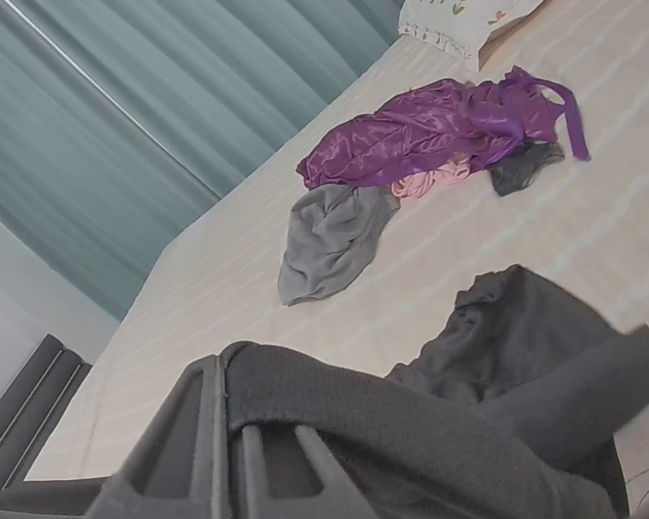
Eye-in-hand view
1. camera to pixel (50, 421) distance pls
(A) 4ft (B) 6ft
B
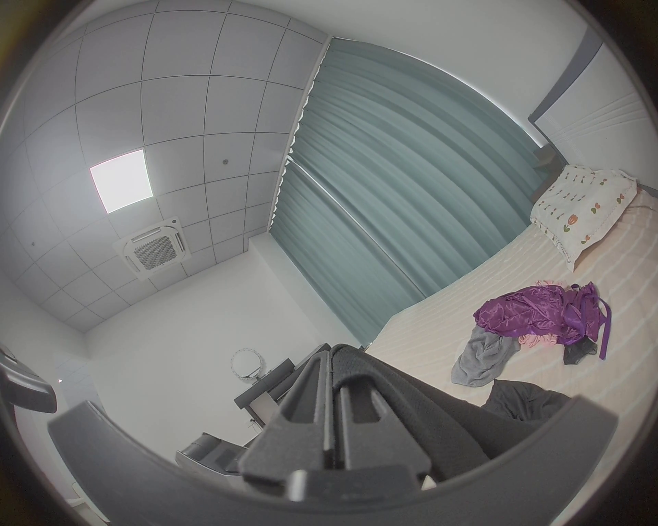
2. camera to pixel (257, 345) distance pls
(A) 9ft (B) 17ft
A
